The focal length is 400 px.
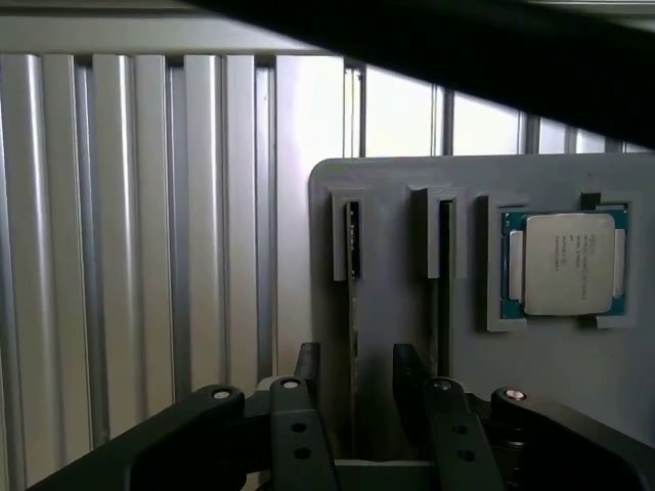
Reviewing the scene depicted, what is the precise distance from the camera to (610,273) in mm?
166

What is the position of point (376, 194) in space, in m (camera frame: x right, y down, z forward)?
(0.022, -0.024, 0.177)

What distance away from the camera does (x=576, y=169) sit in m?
0.177

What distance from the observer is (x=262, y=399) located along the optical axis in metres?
0.107

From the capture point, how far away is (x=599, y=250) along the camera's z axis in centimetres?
16.5

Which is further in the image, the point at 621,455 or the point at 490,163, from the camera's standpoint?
the point at 490,163

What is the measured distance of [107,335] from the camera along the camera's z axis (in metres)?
0.186

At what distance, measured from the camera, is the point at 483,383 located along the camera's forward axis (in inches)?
7.19

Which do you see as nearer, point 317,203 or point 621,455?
point 621,455

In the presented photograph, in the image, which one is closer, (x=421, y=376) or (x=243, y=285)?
(x=421, y=376)

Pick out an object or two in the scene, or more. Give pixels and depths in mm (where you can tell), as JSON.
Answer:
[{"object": "gray parts holder", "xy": [389, 205], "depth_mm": 177}, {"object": "ram", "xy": [354, 308]}]

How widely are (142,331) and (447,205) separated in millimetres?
147

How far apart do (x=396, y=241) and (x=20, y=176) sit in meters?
0.173

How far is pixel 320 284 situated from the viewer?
0.182 m

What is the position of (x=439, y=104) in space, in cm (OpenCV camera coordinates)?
(5.1, -6.6, 18.2)

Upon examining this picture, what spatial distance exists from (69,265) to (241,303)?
81mm

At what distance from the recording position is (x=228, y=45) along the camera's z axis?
0.586 ft

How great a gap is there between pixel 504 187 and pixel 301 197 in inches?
3.53
